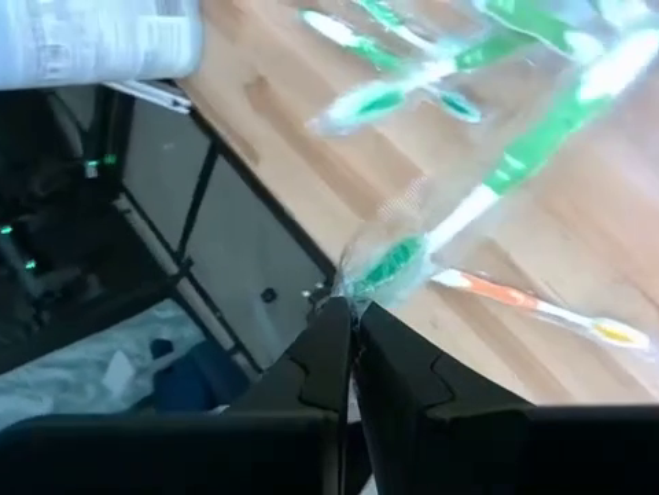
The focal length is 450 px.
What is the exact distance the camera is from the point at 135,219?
8.631 ft

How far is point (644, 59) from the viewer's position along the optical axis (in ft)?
0.81

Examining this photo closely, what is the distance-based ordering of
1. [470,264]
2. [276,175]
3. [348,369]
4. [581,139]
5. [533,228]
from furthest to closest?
[276,175], [470,264], [533,228], [581,139], [348,369]

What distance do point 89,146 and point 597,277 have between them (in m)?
0.70

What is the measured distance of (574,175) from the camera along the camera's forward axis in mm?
286

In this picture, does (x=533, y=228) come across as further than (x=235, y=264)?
No

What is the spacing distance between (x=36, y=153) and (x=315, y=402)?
734 millimetres

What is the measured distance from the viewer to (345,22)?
1.170ft

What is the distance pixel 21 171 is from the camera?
0.61 m

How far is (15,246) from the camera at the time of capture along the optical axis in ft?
1.90

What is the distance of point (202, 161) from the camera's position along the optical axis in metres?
1.98

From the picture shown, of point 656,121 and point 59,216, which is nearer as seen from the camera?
point 656,121

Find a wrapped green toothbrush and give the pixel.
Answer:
[523,151]

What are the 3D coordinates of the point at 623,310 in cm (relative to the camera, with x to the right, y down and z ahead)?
(18.9, 4.0, 29.2)

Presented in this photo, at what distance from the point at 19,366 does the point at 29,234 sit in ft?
5.69

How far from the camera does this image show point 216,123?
0.51 m

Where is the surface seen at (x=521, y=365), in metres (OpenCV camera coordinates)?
(0.149, 0.091, 0.352)

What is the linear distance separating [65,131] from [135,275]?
192.7 cm
